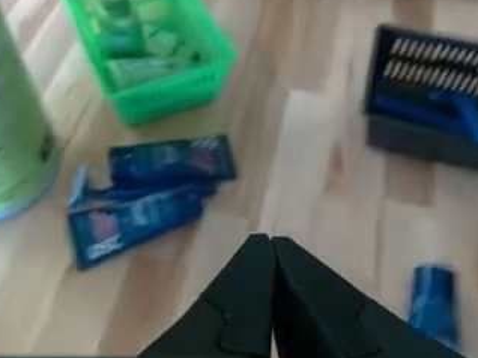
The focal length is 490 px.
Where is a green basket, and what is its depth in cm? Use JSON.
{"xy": [166, 2], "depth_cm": 48.8}
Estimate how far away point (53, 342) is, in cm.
33.1
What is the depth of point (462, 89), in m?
0.442
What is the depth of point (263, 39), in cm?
49.8
